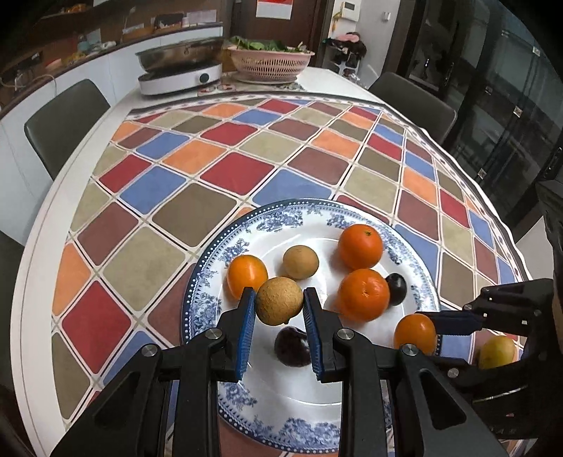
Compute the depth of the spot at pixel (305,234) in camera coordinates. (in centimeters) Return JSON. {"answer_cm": 19.6}
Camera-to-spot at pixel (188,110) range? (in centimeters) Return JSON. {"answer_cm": 35.5}
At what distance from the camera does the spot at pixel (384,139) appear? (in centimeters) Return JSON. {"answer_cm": 36.0}
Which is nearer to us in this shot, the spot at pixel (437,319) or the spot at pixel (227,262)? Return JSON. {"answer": "spot at pixel (437,319)"}
